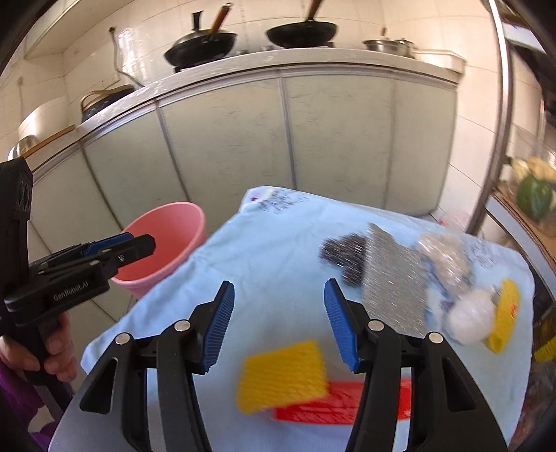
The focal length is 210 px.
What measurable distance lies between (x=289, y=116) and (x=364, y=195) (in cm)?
43.8

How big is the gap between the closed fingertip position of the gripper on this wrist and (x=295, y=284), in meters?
0.126

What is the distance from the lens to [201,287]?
0.855ft

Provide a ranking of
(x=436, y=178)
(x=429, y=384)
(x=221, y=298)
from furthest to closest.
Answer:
1. (x=436, y=178)
2. (x=221, y=298)
3. (x=429, y=384)

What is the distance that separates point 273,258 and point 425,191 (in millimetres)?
926

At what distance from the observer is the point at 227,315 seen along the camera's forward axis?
103 mm

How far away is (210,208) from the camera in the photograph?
0.773 meters

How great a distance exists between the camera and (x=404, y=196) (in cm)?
84.5

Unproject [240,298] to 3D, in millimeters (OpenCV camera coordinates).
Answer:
(-46, 81, 244)

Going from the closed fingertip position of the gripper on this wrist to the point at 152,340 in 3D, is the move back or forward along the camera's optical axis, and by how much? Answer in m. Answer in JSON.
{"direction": "back", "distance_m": 0.060}

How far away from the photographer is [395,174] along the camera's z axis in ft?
2.516

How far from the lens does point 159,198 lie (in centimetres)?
71.4

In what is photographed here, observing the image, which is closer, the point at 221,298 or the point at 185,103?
the point at 221,298

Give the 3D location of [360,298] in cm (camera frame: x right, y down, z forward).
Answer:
(9.3, 7.6, 22.1)

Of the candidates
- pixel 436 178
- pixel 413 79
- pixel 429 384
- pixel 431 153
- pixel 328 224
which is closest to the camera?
pixel 429 384

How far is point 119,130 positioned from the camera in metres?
0.522

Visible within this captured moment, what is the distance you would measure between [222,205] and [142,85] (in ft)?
3.019

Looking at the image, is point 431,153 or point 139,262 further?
point 431,153

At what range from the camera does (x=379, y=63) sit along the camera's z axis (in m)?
0.477

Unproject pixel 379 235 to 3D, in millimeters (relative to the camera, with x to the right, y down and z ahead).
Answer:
(114, 6, 224)

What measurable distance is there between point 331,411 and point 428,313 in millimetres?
150

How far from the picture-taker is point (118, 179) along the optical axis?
24.84 inches

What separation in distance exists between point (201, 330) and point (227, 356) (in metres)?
0.145

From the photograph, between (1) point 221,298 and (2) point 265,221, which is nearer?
(1) point 221,298

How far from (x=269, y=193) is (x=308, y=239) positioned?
126 mm

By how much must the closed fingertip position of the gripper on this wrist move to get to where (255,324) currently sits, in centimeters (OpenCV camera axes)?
(-2.6, 6.6, 8.6)

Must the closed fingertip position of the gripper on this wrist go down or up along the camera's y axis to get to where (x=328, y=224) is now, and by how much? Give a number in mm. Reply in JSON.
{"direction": "up", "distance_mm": 45}
